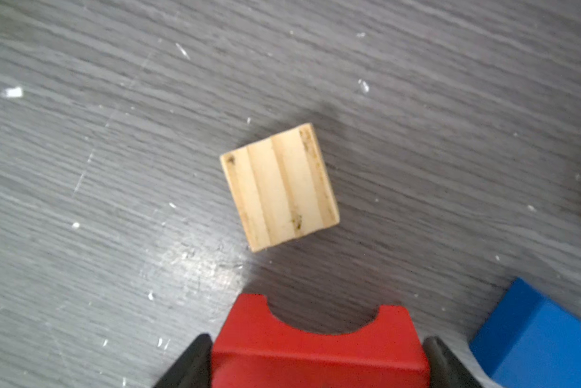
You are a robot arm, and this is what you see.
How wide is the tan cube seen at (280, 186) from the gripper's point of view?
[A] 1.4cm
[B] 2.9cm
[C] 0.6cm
[B] 2.9cm
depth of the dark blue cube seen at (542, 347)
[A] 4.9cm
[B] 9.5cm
[B] 9.5cm
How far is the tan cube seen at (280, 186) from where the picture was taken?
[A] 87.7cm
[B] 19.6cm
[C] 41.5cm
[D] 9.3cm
[D] 9.3cm
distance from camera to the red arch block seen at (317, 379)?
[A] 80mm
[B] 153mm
[A] 80mm
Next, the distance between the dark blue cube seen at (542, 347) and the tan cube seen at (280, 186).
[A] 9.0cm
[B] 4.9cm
[A] 9.0cm
